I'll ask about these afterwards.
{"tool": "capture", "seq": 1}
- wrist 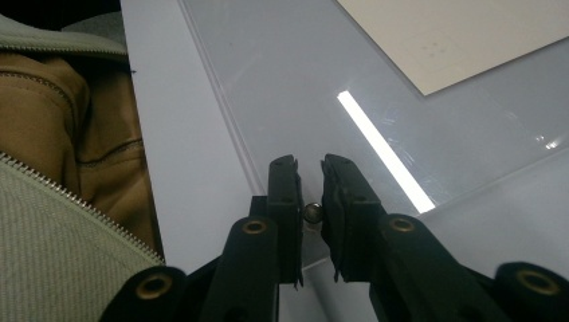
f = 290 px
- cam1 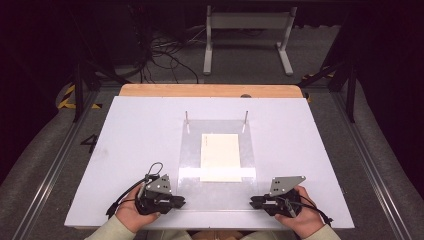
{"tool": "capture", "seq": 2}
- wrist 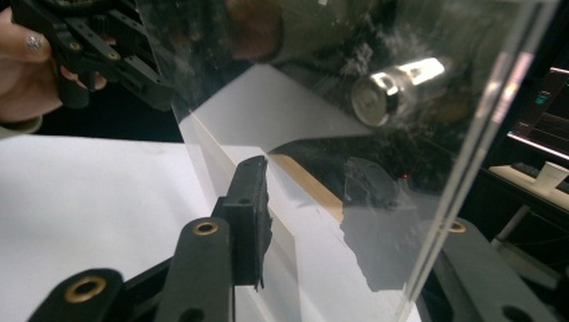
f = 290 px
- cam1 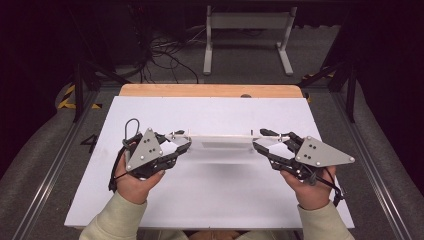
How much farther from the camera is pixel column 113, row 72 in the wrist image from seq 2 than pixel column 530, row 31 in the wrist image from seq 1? 0.075 metres.
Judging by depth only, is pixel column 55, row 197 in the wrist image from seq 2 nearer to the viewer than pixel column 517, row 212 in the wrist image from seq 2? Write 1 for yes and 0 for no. 1
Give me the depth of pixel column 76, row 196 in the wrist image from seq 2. 0.390 metres.
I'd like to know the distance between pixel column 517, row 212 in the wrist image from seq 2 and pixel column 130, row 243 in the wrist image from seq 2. 1.625 metres.
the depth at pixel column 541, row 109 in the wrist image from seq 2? 1.256 metres.
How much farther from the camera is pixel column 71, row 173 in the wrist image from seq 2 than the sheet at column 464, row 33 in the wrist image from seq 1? 0.272 metres.
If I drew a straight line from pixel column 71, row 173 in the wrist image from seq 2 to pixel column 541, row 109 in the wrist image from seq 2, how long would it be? 1.671 metres.
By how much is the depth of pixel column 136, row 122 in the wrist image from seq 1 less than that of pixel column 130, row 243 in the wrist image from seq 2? 0.155 metres.
